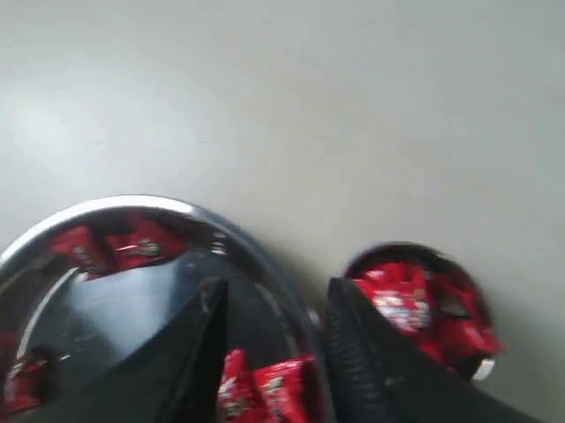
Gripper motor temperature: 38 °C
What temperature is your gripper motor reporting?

My gripper motor is reporting 38 °C.

Estimate depth: the cup at pixel [415, 294]. (Unit: cm) Number only.

18.4

Depth-wise, which is further back, the point at [234, 30] or the point at [202, 342]?

point at [234, 30]

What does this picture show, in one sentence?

A round dark dish with a shiny rim and a smaller dark round container, both holding small red wrapped items, sit on a pale surface with dark gripper fingers in front.

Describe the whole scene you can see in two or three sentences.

Your two dark, blurry gripper fingers reach in from the bottom of the view. Behind them is a large dark round dish with a shiny metallic rim and several small, shiny red pieces lying around its inside. To the right, a small dark round container is filled with similar red pieces, and the rest of the view is a plain, pale surface.

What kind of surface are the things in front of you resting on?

They are resting on a plain, pale greyish surface.

Please identify which of the point at [483, 339] and the point at [29, 67] is nearest the camera.

point at [483, 339]

